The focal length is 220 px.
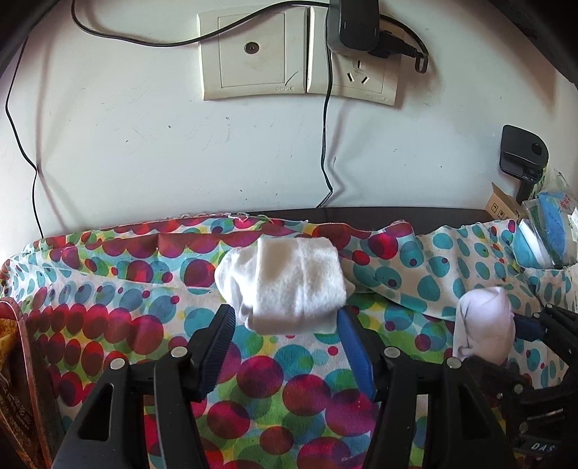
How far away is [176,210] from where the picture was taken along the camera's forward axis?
221 mm

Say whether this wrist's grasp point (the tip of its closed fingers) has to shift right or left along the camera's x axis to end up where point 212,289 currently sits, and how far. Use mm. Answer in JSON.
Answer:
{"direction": "left", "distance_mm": 55}

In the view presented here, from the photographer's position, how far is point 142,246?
162 millimetres

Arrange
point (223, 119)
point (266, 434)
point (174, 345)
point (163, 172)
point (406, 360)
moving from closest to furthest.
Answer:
point (406, 360)
point (266, 434)
point (174, 345)
point (223, 119)
point (163, 172)

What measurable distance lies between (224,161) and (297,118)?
0.257 ft

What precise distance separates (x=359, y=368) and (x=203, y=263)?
0.137 meters

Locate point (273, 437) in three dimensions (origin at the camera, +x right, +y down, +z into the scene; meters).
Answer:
(-0.006, 0.105, 0.089)

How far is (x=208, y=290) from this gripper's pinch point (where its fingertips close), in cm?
6.5

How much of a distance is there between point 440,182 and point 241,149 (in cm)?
24.8

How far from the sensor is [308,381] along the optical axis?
0.374 ft

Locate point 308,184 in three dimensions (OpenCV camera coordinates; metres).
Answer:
(0.024, -0.066, 0.220)

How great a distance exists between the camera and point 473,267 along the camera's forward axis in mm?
167

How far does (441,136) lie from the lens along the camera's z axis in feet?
0.596

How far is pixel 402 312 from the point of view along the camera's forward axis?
0.467ft

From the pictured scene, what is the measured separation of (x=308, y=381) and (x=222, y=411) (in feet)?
0.179

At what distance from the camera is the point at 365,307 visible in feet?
0.484

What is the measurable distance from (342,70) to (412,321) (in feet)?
0.668

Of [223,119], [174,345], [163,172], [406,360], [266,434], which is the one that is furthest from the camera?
[163,172]

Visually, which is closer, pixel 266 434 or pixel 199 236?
pixel 266 434

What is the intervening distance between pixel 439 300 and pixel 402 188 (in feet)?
0.477

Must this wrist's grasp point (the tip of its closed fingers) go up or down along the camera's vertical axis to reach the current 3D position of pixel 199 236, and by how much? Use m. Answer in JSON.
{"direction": "up", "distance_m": 0.044}

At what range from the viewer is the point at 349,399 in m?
0.104

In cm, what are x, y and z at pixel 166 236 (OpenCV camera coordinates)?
(-10.0, -1.0, 16.8)

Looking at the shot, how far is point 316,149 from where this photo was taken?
0.193 meters

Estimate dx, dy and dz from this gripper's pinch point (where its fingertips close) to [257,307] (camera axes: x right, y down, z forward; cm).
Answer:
(-1.3, -0.5, -2.2)

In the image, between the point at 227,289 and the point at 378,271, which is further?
the point at 378,271

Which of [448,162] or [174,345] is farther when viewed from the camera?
[448,162]
